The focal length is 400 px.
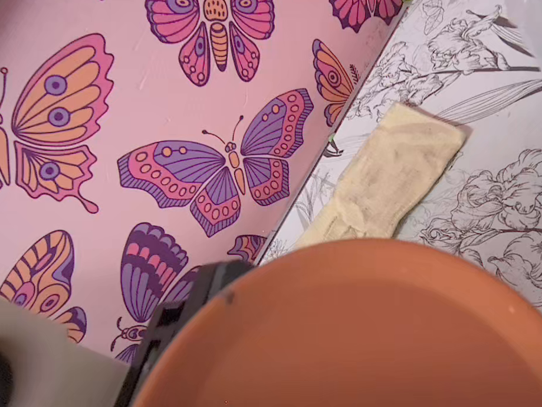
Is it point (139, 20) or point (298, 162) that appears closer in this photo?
point (139, 20)

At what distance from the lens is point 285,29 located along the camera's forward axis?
24.70 inches

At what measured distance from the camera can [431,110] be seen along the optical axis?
0.477m

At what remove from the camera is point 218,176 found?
25.36 inches

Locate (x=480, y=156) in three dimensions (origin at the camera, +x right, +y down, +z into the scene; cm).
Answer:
(22.1, -4.8, 39.1)

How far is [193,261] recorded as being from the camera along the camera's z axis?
0.664 meters

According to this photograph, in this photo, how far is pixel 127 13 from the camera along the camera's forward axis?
0.549m

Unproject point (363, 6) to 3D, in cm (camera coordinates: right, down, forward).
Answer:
(15.6, -29.5, 67.0)

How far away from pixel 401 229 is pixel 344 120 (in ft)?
0.747

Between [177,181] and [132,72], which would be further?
[177,181]

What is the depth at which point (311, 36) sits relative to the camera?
2.124ft

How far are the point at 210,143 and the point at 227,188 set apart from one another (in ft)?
0.222

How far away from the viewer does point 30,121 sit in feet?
1.769

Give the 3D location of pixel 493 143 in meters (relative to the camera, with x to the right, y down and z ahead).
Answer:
(0.232, -0.060, 0.385)

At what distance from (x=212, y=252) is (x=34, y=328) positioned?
588 mm

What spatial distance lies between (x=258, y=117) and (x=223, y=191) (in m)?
0.117

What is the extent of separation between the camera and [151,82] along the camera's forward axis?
1.892 ft

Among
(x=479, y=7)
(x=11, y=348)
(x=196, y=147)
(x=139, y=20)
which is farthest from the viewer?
(x=196, y=147)

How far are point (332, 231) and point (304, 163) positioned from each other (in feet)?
0.724

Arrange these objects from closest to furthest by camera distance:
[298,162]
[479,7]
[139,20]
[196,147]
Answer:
1. [479,7]
2. [139,20]
3. [196,147]
4. [298,162]

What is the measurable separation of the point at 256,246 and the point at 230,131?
0.182 m

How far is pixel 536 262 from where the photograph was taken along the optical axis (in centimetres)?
29.8

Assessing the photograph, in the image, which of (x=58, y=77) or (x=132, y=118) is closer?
(x=58, y=77)
